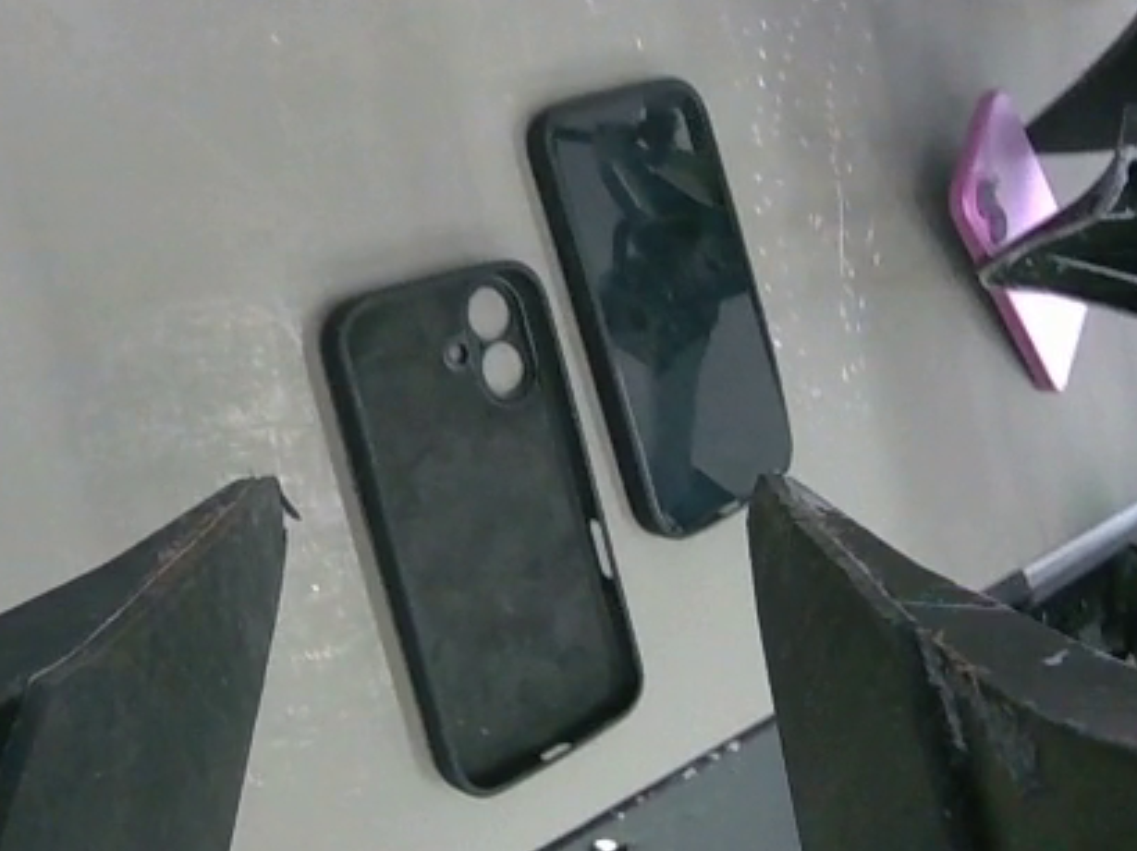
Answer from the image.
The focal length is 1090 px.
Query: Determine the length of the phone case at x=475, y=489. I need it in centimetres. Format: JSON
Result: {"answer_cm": 15.4}
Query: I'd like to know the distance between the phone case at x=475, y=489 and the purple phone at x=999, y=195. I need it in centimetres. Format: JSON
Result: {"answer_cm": 28.4}
